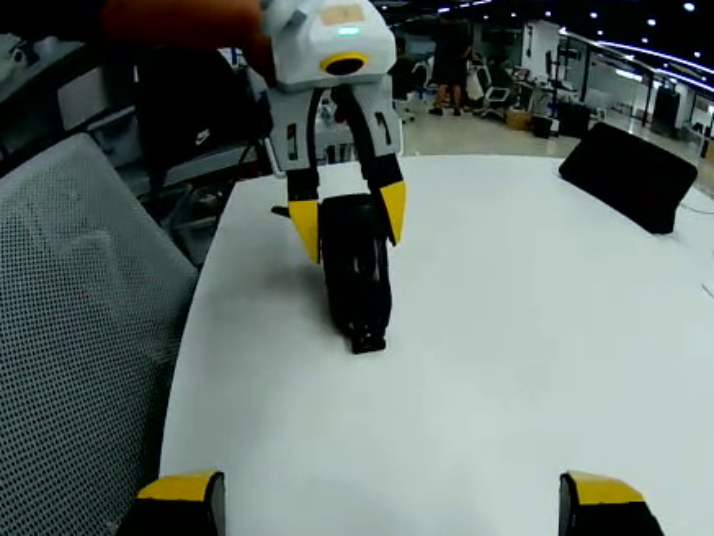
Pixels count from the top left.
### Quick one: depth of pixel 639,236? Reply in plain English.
It's about 14.5 inches away.

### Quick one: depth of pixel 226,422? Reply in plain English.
It's about 7.6 inches away.

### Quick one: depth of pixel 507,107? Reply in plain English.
It's about 168.6 inches away.

